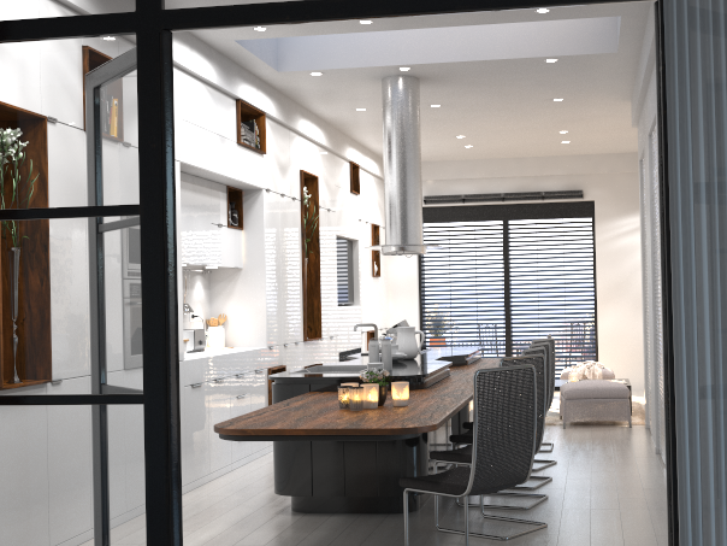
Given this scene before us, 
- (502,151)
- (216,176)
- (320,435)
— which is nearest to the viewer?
(320,435)

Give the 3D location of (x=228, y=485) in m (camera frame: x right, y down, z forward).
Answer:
(-1.01, 1.58, 8.03)

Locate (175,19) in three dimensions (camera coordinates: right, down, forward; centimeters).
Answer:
(-51, -68, 293)

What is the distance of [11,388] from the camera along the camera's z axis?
119 inches

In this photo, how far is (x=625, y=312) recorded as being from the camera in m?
14.8

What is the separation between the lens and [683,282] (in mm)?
2378

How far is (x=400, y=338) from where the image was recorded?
835 centimetres

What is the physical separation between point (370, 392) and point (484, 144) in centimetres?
872

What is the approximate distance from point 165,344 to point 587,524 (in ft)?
13.1

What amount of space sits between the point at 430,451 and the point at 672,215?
4.57 meters

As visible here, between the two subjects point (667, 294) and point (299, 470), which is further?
point (299, 470)

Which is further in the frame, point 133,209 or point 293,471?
point 293,471

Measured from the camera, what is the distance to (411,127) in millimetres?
9520

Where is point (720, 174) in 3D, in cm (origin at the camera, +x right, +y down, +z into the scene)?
(81, -23, 239)

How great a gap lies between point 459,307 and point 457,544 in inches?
385

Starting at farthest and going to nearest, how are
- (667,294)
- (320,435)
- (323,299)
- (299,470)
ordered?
(323,299) > (299,470) > (320,435) > (667,294)

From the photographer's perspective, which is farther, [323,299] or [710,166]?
[323,299]

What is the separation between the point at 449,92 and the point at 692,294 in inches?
320

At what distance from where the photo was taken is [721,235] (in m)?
2.39

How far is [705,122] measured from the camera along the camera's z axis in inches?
94.5

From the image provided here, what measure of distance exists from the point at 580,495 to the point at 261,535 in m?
2.24

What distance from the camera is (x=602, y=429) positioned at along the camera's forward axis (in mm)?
10609

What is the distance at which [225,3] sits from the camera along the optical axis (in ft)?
9.54
